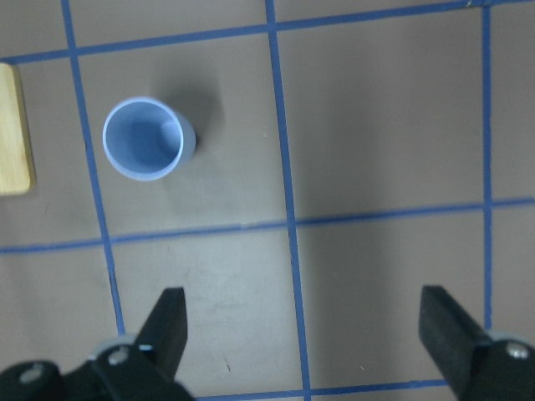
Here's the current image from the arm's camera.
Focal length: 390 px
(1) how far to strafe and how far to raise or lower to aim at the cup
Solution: 16.9cm to the left and 4.6cm up
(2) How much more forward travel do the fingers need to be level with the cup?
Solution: 32.3cm
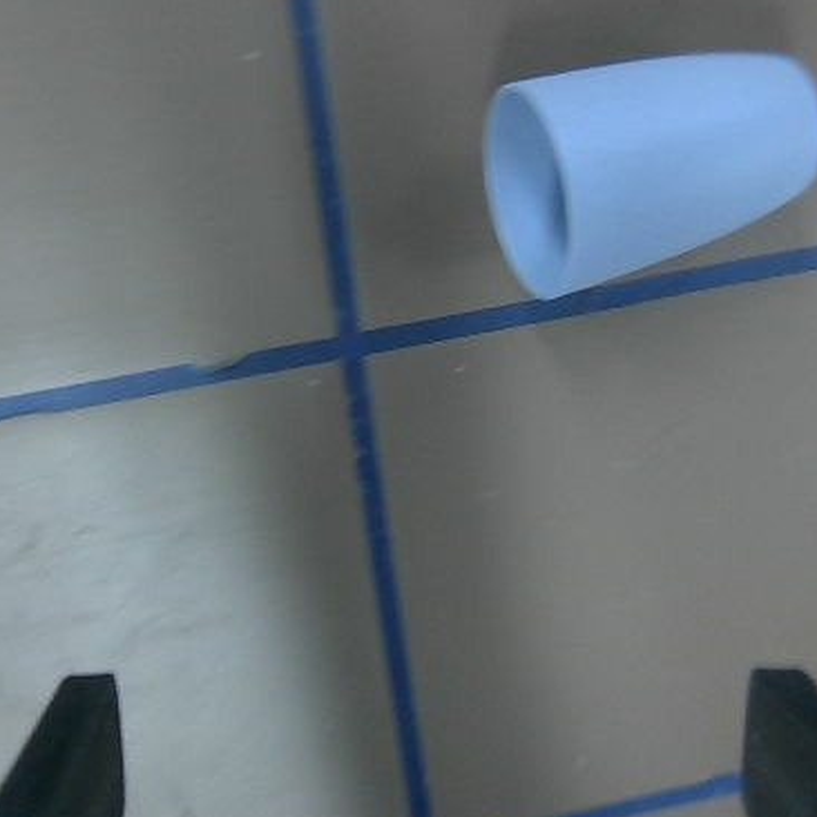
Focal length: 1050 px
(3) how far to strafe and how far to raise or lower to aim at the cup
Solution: 7.2cm to the right and 8.7cm up
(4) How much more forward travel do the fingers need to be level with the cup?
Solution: 21.6cm
